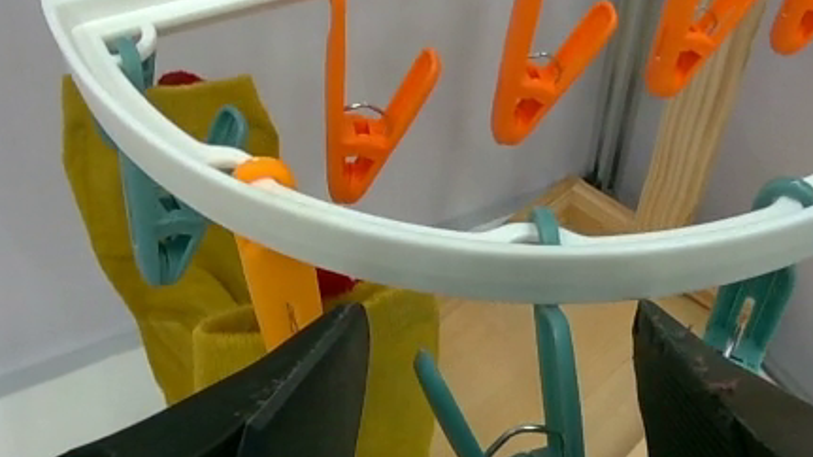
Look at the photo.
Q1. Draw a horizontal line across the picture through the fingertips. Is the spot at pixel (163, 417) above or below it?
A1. below

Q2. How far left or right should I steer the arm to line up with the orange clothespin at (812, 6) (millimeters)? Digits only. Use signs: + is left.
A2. -122

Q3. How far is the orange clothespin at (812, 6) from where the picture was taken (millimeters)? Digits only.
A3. 283

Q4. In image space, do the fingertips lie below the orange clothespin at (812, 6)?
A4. yes

